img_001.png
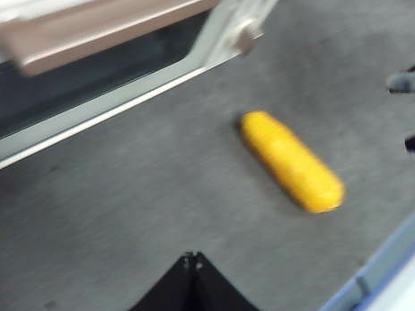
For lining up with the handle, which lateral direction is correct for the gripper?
Left.
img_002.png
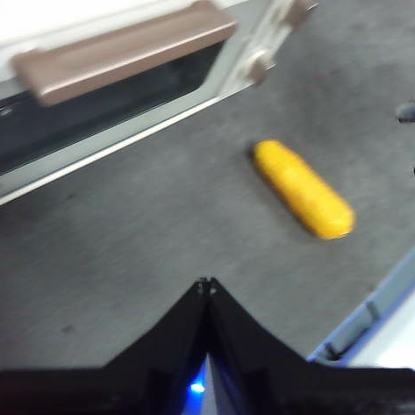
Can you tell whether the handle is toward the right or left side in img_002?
Left.
